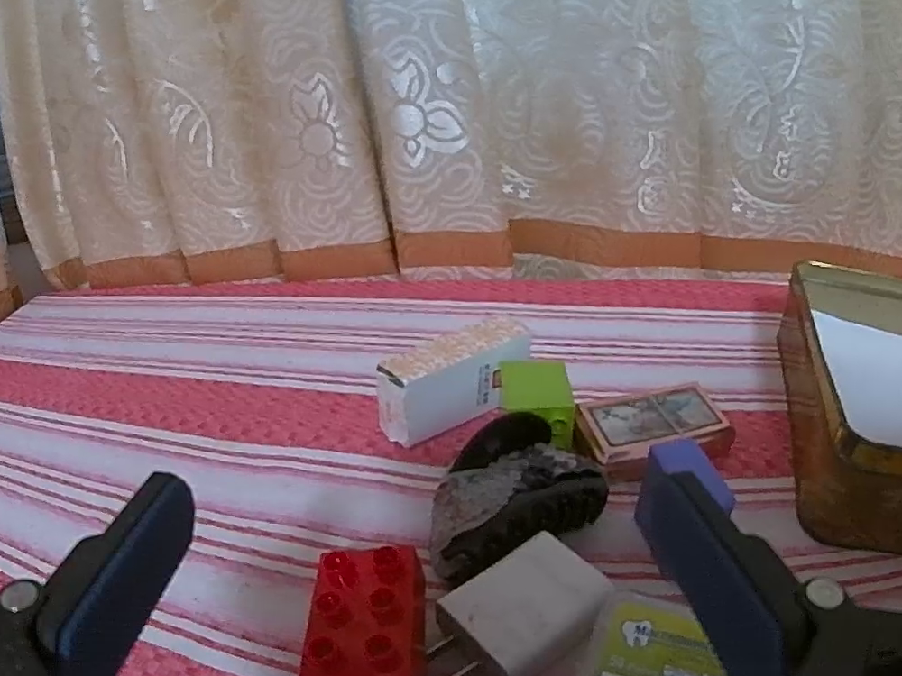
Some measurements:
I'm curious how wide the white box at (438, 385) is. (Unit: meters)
Somewhere near 0.043 m.
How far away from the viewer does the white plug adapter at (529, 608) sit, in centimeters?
The depth is 15.3 cm.
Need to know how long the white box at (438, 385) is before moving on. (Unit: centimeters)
I'd say 8.1 cm.
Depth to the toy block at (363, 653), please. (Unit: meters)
The camera is 0.128 m from the toy block at (363, 653).
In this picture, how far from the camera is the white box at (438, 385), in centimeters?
That's 25.0 cm.
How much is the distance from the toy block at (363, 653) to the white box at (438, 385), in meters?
Roughly 0.138 m in a straight line.
